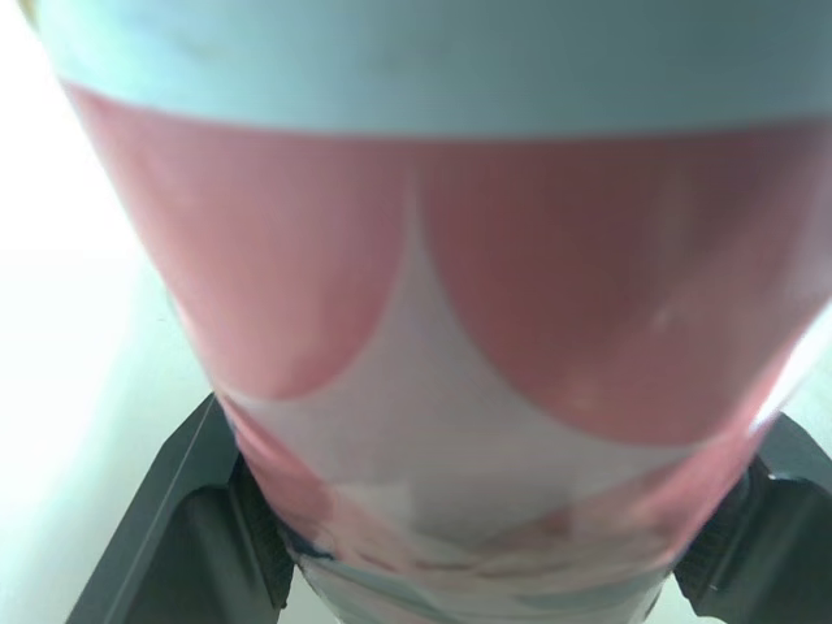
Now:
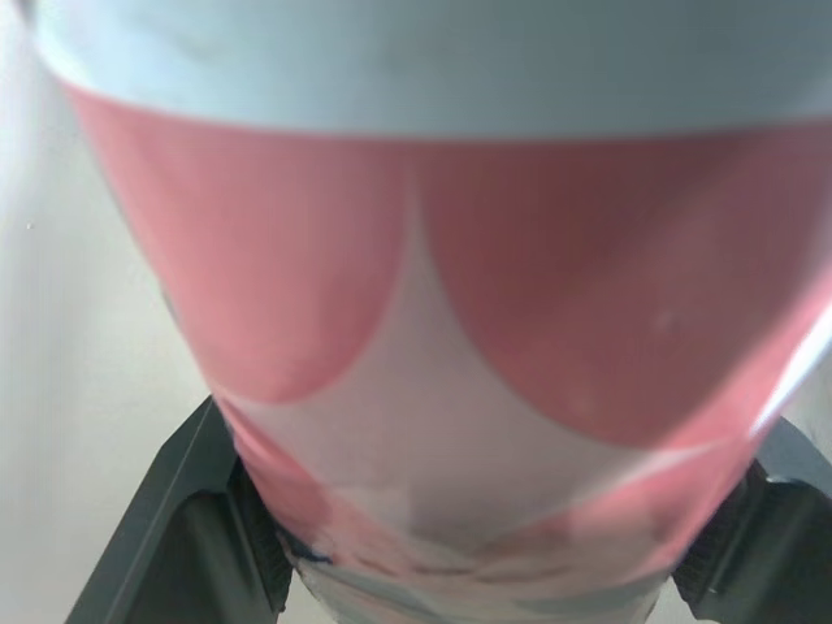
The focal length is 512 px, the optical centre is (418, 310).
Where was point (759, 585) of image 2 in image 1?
on the gripper
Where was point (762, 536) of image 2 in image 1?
on the gripper
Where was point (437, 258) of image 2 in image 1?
moved
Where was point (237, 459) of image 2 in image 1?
on the gripper
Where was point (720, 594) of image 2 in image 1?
on the gripper
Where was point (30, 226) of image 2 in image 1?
hidden
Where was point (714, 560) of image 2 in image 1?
on the gripper
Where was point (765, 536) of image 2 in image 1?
on the gripper
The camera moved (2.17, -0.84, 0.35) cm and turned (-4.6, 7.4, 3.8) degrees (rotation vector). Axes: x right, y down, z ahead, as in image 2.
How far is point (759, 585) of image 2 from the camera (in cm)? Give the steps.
In image 1: it moves with the camera, so can't triangulate
Depth ≈ 6.1 cm
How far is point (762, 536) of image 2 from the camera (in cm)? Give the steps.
In image 1: it moves with the camera, so can't triangulate
Depth ≈ 6.0 cm
